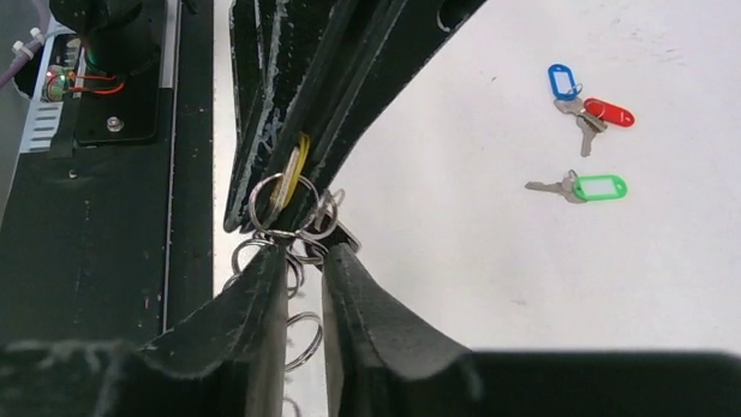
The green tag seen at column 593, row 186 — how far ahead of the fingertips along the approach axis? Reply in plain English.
Around 20 centimeters to go.
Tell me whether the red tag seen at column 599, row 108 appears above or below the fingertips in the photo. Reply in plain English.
In the photo, the red tag seen at column 599, row 108 is above the fingertips.
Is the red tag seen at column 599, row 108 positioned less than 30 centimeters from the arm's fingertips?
no
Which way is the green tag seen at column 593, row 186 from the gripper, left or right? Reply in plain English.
I'm going with right.
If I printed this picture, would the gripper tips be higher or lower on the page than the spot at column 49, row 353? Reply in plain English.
In the picture, the gripper tips appear higher than the spot at column 49, row 353.
